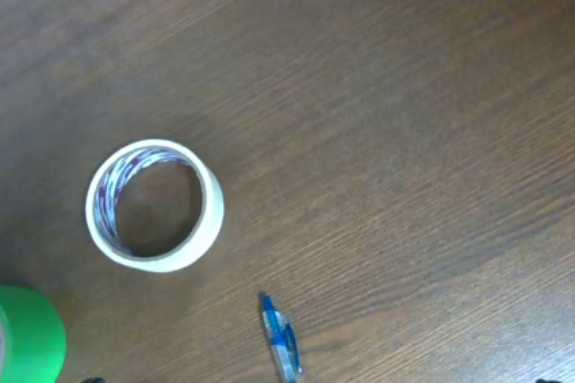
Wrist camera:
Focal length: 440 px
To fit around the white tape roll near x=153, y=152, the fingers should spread 9.4 centimeters.
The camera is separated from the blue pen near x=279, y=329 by 29.4 centimeters.
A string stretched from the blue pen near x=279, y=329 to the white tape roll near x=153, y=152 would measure 15.5 centimeters.
